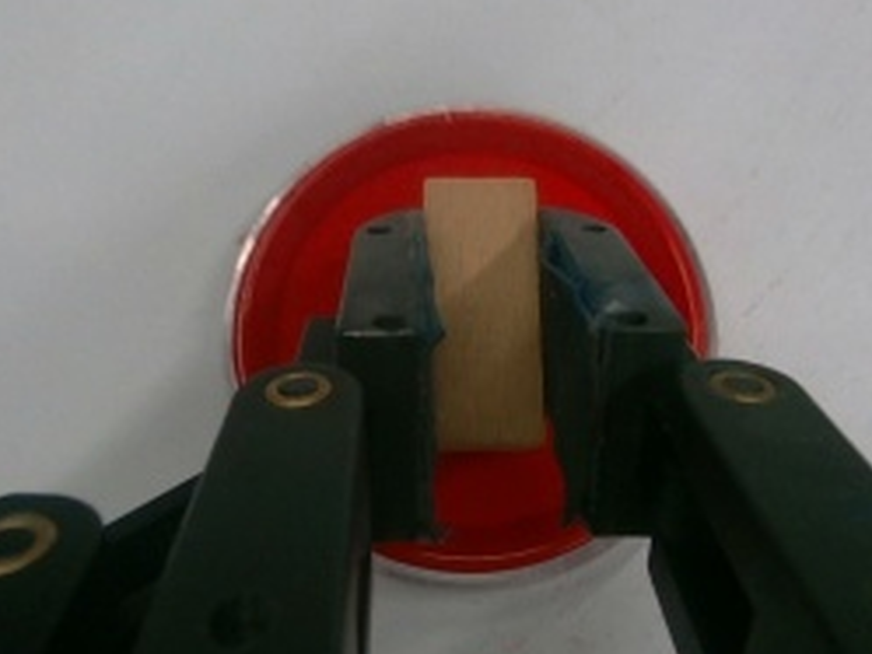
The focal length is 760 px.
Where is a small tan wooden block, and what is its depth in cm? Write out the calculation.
Location: (481, 211)
Edge pixels: (478, 181), (490, 446)
Apparent size = sqrt((490 - 478)^2 + (446 - 181)^2) = 265 px
Physical size: about 3.7 cm
Distance = focal length * physical size / apparent size = 760 * 3.7 / 265 = 10.6 cm
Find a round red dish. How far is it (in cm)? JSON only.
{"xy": [499, 491], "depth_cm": 11.9}
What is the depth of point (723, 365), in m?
0.082
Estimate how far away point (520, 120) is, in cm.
13.0
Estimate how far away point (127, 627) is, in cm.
6.6
